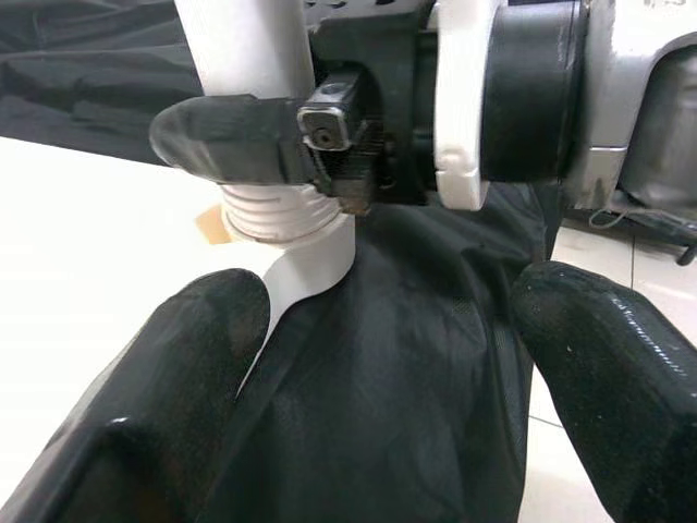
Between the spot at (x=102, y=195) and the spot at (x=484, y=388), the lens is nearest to the spot at (x=484, y=388).
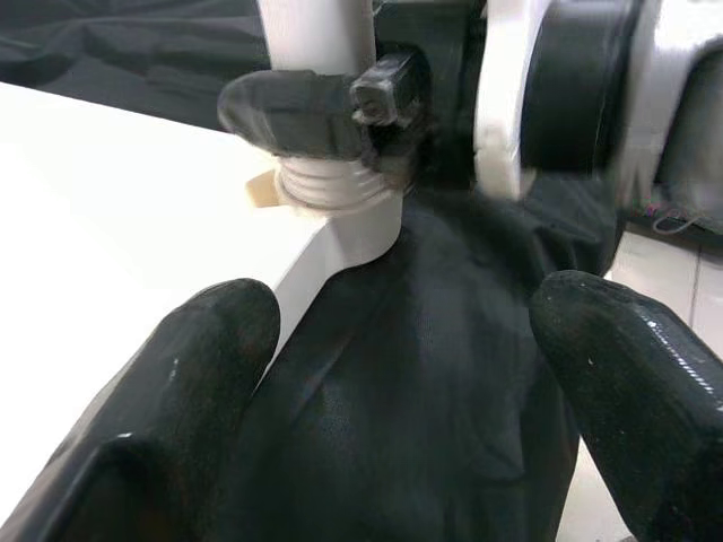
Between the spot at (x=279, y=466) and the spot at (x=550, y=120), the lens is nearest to the spot at (x=550, y=120).
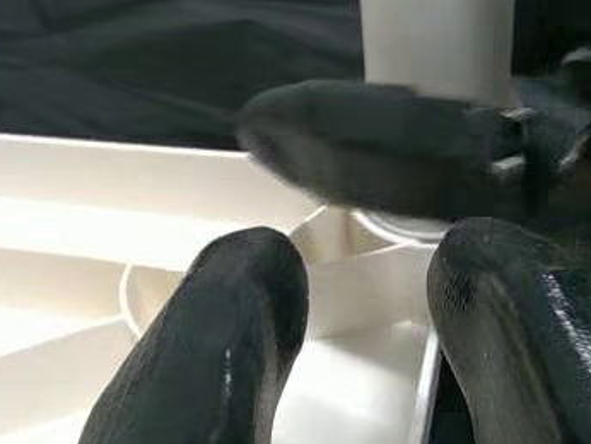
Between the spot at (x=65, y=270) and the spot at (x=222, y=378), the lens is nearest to the spot at (x=222, y=378).
